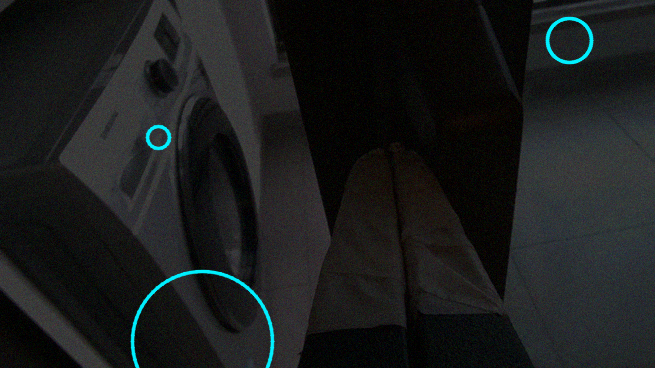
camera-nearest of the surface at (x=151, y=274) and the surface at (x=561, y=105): surface at (x=151, y=274)
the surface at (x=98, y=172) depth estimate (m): 0.622
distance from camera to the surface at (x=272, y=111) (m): 2.007
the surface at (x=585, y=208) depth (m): 1.457
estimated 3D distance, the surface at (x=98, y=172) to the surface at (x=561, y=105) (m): 1.744
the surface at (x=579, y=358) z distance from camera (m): 1.130
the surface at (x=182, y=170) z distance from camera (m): 0.795
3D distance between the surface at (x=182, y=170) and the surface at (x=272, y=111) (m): 1.244
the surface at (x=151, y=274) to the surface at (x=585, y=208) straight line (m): 1.316
